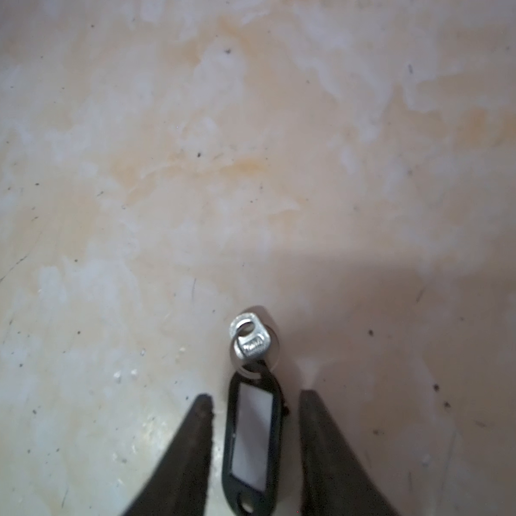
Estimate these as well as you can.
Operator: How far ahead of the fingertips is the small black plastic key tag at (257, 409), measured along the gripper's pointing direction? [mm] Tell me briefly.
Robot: Around 5 millimetres forward.
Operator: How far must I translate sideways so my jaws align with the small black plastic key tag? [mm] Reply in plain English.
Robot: Roughly 2 millimetres to the right for the small black plastic key tag.
